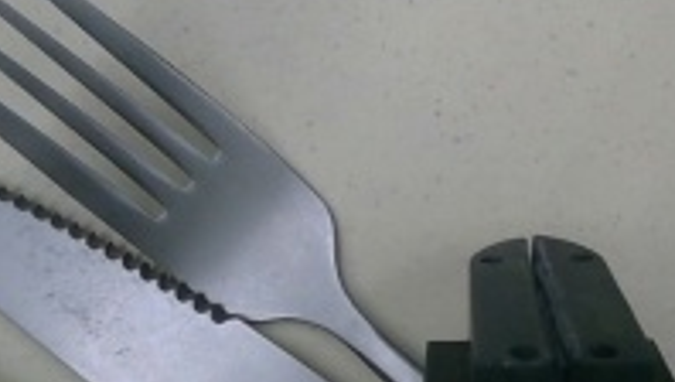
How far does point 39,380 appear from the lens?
12.0cm

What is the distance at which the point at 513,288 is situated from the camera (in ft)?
0.27

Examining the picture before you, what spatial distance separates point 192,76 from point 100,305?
0.04 m

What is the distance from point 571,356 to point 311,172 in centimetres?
6.1

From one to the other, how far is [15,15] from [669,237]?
0.11 meters

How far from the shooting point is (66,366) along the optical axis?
0.396 feet

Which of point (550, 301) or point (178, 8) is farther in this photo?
point (178, 8)

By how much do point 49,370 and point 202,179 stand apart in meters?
0.04

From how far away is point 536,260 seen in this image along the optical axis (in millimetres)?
91

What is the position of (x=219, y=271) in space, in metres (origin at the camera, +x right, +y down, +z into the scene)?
(-0.018, 0.013, 0.119)

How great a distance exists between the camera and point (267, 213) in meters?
0.12

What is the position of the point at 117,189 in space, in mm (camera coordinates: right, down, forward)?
(-33, 0, 122)

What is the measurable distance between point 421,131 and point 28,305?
6.5 cm

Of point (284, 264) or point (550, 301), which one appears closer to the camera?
point (550, 301)

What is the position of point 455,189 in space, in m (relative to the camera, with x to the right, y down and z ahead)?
(0.019, 0.000, 0.117)

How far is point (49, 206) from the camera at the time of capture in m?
0.12

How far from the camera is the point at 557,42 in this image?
0.386 ft

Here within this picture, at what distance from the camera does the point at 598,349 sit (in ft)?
0.23

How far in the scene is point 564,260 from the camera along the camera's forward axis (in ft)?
0.28

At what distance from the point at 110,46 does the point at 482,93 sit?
0.06m
